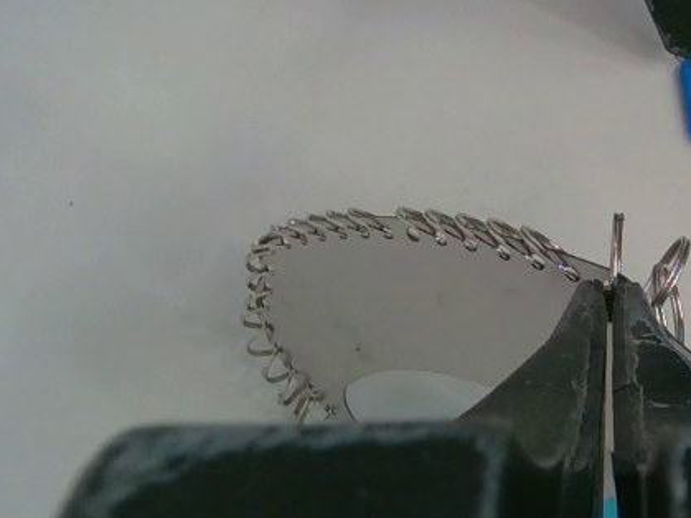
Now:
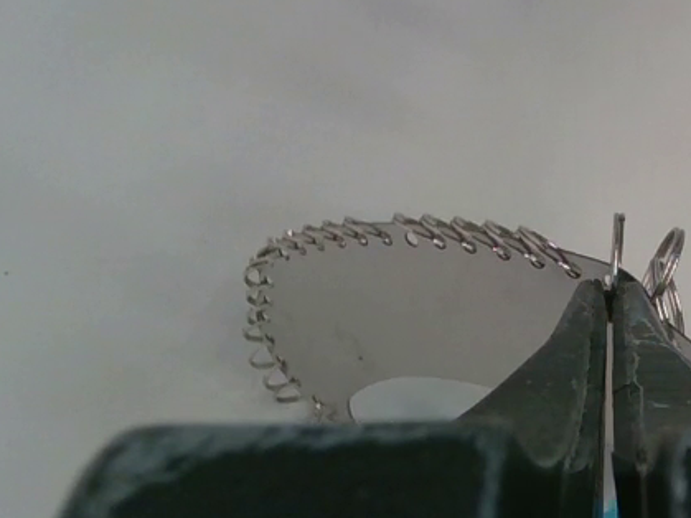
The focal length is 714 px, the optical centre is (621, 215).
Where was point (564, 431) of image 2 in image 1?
on the gripper
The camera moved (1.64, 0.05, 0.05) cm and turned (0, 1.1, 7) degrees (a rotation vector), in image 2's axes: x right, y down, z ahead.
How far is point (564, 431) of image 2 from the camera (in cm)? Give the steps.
In image 1: it moves with the camera, so can't triangulate
Depth by eye ≈ 7.5 cm
